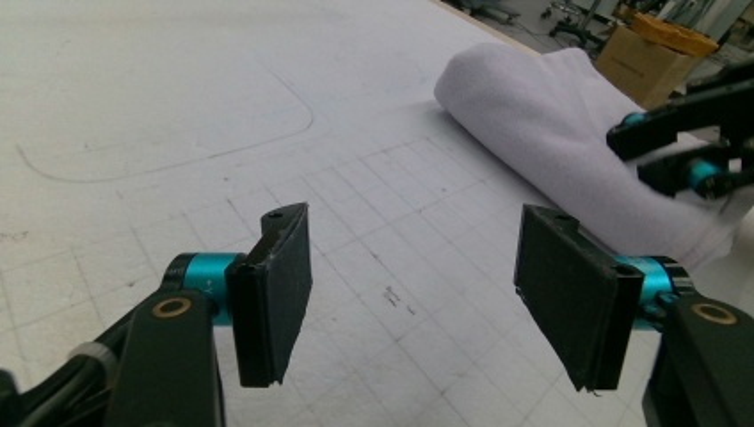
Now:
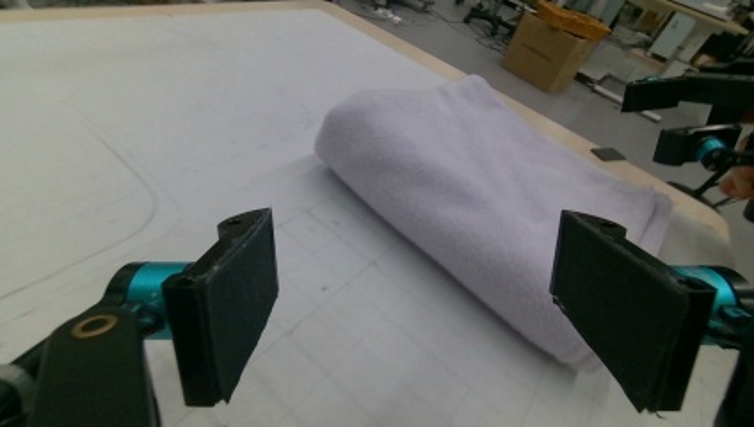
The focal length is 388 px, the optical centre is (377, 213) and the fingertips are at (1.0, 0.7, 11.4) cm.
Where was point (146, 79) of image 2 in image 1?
[296, 35]
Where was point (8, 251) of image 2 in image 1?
[223, 128]
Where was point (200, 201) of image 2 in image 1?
[344, 119]
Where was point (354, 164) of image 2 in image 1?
[471, 101]
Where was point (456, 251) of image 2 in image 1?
[557, 170]
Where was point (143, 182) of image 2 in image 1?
[302, 101]
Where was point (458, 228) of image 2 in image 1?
[561, 152]
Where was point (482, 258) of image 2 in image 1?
[581, 177]
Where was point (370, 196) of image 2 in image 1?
[482, 129]
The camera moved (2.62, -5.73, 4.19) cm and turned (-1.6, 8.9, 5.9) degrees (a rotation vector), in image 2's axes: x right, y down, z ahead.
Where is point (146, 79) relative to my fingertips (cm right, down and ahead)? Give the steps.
Match in image 1: (296, 35)
Lens distortion: small
With the camera's turn undone = (296, 35) rotated by (1.6, -8.9, -5.9) degrees = (209, 25)
Shift in x = 209 - 146 = 63 px
Pixels from centre = 209 - 377 = -168 px
Depth = (focal length * move right - pixels from centre * move ahead) / shift = (388 * 2.62 - (-168) * 4.19) / 63 = (1016.56 - (-703.92)) / 63 = 1720.48 / 63 = 27.3 cm
Right of the camera ~ -16.4 cm
Down from the camera ~ -9.6 cm
Offset = (right, down, depth) - fingertips = (-16.4, -9.6, 27.3) - (1.0, 0.7, 11.4) = (-17.4, -10.3, 15.9) cm
Would the fingertips close on that exact spot? no
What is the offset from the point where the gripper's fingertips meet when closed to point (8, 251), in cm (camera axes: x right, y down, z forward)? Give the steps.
Match in image 1: (223, 128)
Lens distortion: small
With the camera's turn undone = (223, 128) rotated by (1.6, -8.9, -5.9) degrees = (137, 130)
Shift in x = 137 - 8 = 129 px
Pixels from centre = 137 - 377 = -240 px
Depth = (focal length * move right - pixels from centre * move ahead) / shift = (388 * 2.62 - (-240) * 4.19) / 129 = (1016.56 - (-1005.6)) / 129 = 2022.16 / 129 = 15.7 cm
Right of the camera ~ -15.1 cm
Down from the camera ~ 1.6 cm
Offset = (right, down, depth) - fingertips = (-15.1, 1.6, 15.7) - (1.0, 0.7, 11.4) = (-16.1, 0.9, 4.3) cm
Would the fingertips close on that exact spot? no
